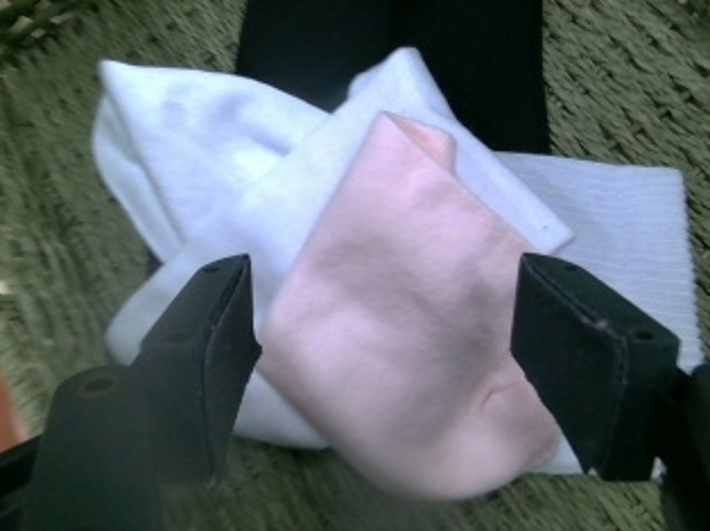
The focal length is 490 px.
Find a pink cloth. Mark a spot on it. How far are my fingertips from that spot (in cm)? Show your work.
Where the fingertips would meet: pixel (379, 288), depth ≈ 11.2 cm
Pink cloth: pixel (390, 364), depth ≈ 13.5 cm
Ahead = object depth - fingertip depth = 13.5 - 11.2 = 2.3 cm
Right of the fingertips ≈ 0.5 cm
Down from the fingertips ≈ 2.2 cm
Total distance = √(ahead² + right² + down²) = √(2.3² + 0.5² + 2.2²) = 3.2 cm
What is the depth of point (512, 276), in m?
0.132
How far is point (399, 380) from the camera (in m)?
0.135
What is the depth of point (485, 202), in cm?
13.9
